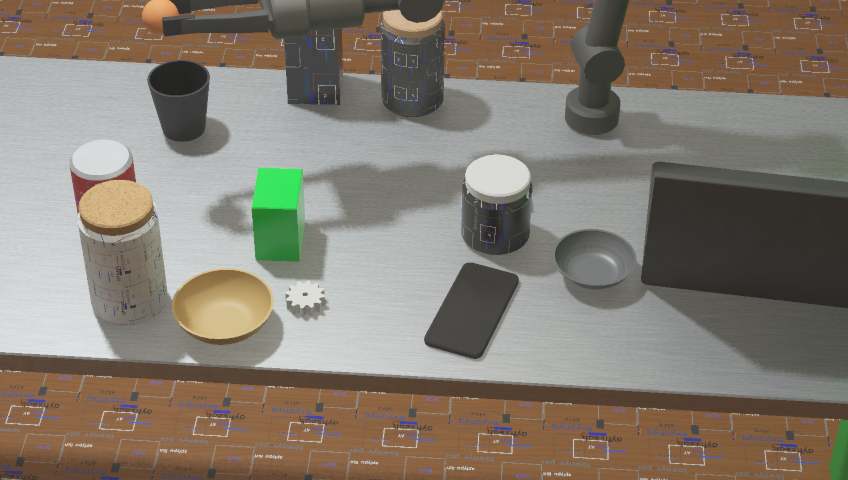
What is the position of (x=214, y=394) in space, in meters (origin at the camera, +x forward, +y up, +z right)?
(2.917, -0.262, -0.355)

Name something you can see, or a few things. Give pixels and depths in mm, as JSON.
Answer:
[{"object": "jar", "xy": [412, 64], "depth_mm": 2201}, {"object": "ball", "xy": [157, 14], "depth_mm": 1987}]

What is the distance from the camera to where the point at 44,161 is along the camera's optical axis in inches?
86.28

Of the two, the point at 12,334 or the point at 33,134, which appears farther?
the point at 33,134

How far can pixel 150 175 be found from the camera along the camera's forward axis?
7.129 ft

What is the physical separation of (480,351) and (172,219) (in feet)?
1.433

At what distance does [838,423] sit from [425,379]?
1.194 meters

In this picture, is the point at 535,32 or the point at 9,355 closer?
the point at 9,355

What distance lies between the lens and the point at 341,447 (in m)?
2.832

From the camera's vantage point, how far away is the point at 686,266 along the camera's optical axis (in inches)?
78.24

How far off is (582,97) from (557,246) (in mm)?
268

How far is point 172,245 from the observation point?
2.076 meters

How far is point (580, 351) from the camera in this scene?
6.398ft

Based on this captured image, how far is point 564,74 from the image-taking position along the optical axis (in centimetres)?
359.8

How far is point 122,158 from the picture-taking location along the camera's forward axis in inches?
79.71

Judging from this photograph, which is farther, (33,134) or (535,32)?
(535,32)

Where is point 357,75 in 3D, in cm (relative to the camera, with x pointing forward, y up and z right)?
(233.3, 22.3, -9.0)

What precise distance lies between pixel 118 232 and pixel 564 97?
69.5 centimetres
